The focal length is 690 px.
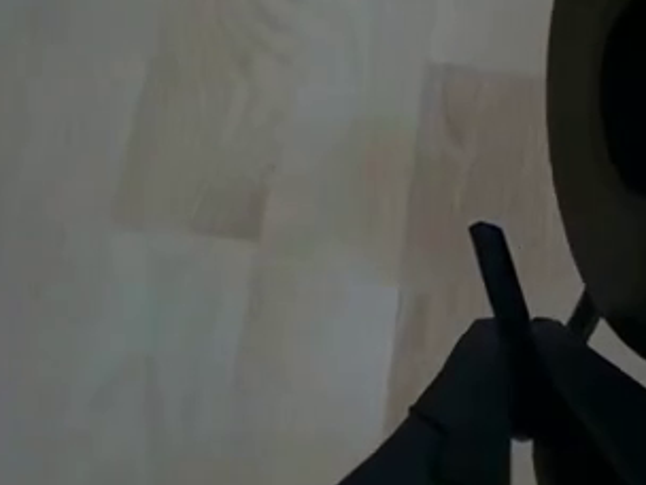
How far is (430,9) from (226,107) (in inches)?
2.86

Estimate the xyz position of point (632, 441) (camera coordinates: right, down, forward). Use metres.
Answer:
(0.029, 0.019, 0.062)

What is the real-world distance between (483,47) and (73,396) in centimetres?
15.8

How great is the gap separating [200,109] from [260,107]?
0.058 feet

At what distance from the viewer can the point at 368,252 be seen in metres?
0.204

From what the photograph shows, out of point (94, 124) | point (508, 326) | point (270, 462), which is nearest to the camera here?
point (508, 326)

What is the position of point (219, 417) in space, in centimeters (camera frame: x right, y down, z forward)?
(-2.7, 4.7, 19.6)

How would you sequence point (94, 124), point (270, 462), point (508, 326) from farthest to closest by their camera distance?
1. point (94, 124)
2. point (270, 462)
3. point (508, 326)

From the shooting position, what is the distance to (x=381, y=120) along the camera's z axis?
21.4 centimetres

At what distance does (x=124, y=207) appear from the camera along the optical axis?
21.2 cm

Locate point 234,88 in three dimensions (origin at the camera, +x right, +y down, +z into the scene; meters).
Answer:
(-0.026, -0.047, 0.219)

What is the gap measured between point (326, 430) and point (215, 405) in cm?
3.1

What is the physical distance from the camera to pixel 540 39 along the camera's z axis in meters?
0.217

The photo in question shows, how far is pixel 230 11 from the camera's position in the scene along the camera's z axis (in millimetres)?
226

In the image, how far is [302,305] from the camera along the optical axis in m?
0.202

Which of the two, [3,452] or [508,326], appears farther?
[3,452]

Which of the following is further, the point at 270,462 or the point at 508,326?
the point at 270,462

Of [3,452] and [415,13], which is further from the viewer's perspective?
[415,13]

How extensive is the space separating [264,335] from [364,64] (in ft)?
0.291

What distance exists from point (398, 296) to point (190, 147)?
76 millimetres

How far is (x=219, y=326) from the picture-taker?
0.202 metres

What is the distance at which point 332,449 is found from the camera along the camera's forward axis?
7.56 inches

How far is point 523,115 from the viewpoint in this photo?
211 mm
